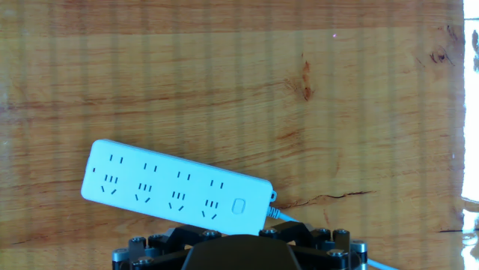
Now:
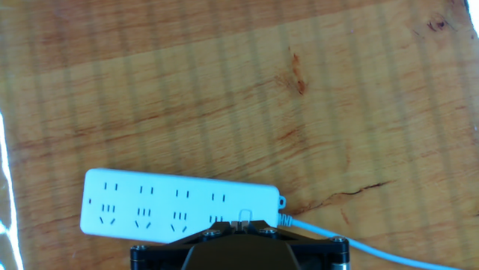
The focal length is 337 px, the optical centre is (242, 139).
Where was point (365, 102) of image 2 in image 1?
[362, 117]
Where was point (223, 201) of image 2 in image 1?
[220, 188]
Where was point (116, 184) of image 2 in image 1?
[121, 157]
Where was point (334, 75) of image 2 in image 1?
[339, 87]
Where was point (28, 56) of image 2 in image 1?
[45, 17]
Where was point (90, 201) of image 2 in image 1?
[94, 170]
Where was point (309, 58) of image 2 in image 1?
[319, 67]
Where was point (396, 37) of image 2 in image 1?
[400, 62]
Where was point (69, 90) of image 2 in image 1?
[83, 58]
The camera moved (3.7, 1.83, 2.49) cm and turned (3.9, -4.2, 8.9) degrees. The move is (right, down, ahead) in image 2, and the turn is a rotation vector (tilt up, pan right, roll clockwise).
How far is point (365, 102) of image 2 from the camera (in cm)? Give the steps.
Match in image 1: (362, 117)
Lens distortion: small
With the camera's turn undone = (362, 117) rotated by (-3.9, 4.2, -8.9) degrees = (387, 119)
Shift in x = 387 - 365 = 22 px
Pixels from centre = 387 - 242 = 145 px
Depth = (focal length · move right - pixels from centre · move ahead) / shift = (337 · 3.7 - 145 · 2.49) / 22 = (1246.9 - 361.05) / 22 = 885.85 / 22 = 40.3 cm
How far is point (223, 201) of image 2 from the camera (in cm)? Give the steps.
Match in image 1: (220, 188)
Lens distortion: small
With the camera's turn undone = (220, 188) rotated by (-3.9, 4.2, -8.9) degrees = (254, 212)
Shift in x = 254 - 223 = 31 px
Pixels from centre = 254 - 242 = 12 px
Depth = (focal length · move right - pixels from centre · move ahead) / shift = (337 · 3.7 - 12 · 2.49) / 31 = (1246.9 - 29.88) / 31 = 1217.02 / 31 = 39.3 cm
